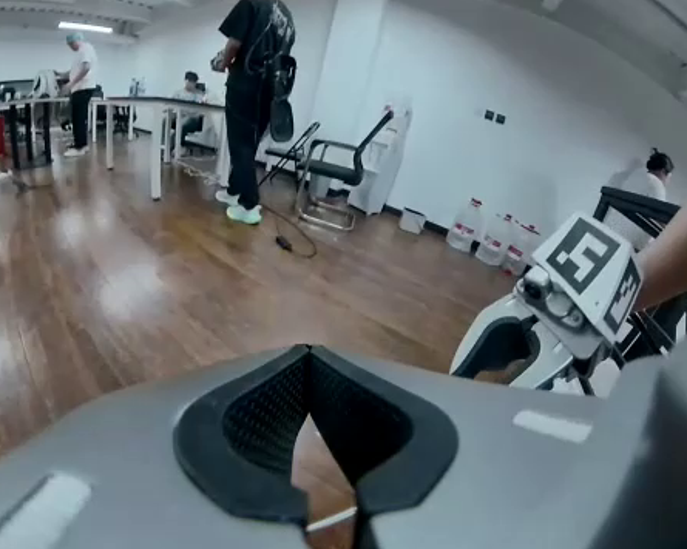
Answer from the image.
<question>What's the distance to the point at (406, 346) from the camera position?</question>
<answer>Around 95.5 cm</answer>
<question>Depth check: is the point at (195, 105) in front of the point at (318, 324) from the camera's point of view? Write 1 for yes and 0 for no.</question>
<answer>0</answer>
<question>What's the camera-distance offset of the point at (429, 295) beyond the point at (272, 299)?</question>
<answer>Around 39.9 cm</answer>
